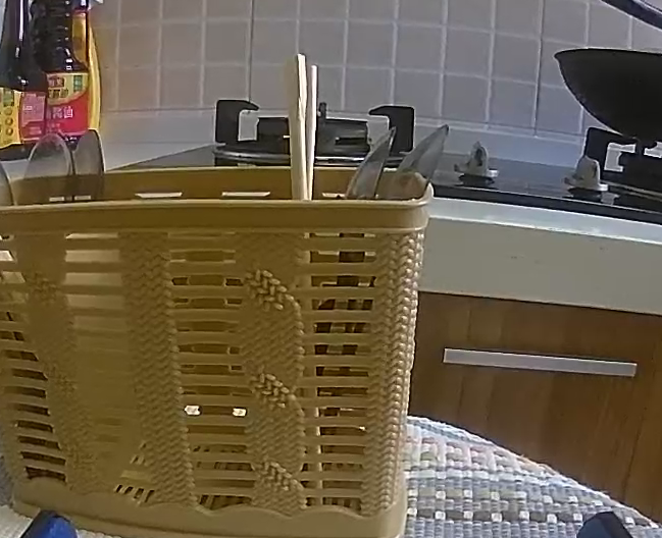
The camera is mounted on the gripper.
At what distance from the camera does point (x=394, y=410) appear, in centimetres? about 22.3 centimetres
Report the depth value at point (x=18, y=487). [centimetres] about 25.3 centimetres
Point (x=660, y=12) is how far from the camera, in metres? about 0.615 metres
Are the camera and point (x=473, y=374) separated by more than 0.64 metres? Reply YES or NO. NO
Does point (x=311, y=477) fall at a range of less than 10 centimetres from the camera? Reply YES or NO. NO
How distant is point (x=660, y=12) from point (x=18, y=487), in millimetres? about 754 millimetres
